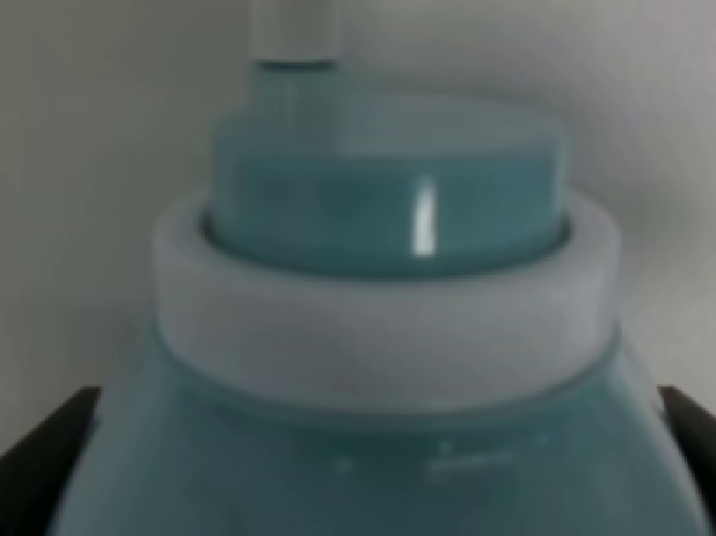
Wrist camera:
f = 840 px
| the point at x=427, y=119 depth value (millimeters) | 125 |
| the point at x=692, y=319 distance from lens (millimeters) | 128 |
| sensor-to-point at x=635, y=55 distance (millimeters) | 116 |
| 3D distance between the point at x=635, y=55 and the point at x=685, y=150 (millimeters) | 16 |
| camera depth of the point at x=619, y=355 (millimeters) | 133 |
